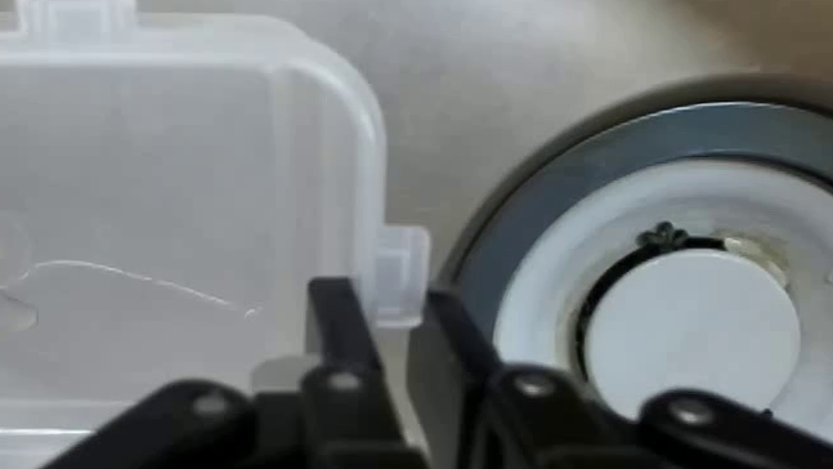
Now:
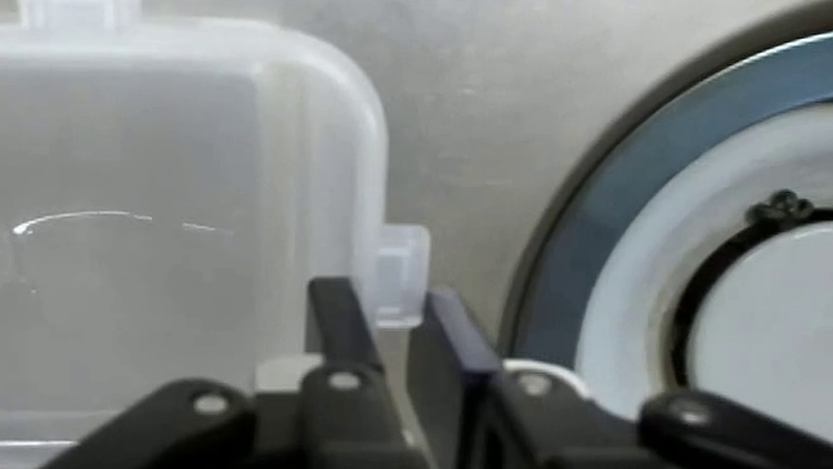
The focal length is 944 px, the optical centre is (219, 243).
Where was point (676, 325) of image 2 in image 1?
[578, 324]
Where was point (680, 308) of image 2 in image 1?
[582, 311]
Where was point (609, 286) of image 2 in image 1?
[521, 290]
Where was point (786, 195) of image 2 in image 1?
[666, 225]
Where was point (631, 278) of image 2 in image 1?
[540, 285]
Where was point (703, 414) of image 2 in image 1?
on the gripper
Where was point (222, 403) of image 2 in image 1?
on the gripper
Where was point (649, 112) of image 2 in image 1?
[548, 161]
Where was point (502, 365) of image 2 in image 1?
on the gripper
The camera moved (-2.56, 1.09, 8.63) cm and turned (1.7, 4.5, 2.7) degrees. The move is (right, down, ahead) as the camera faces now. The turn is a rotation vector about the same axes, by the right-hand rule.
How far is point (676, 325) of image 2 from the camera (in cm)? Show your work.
In image 1: (578, 324)
Lens distortion: small
Without the rotation = (578, 324) rotated by (-1.7, -4.5, -2.7) degrees = (500, 335)
Parallax in x = 500 - 676 = -176 px
Pixels from centre = 500 - 219 = 281 px
Depth = (focal length * move right - pixels from centre * move ahead) / parallax = (944 * (-2.56) - 281 * 8.63) / (-176) = (-2416.64 - 2425.03) / (-176) = -4841.67 / (-176) = 27.5 cm
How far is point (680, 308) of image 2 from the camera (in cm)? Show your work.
In image 1: (582, 311)
Lens distortion: small
Without the rotation = (582, 311) rotated by (-1.7, -4.5, -2.7) degrees = (503, 322)
Parallax in x = 503 - 680 = -177 px
Pixels from centre = 503 - 219 = 284 px
Depth = (focal length * move right - pixels from centre * move ahead) / parallax = (944 * (-2.56) - 284 * 8.63) / (-177) = (-2416.64 - 2450.92) / (-177) = -4867.56 / (-177) = 27.5 cm
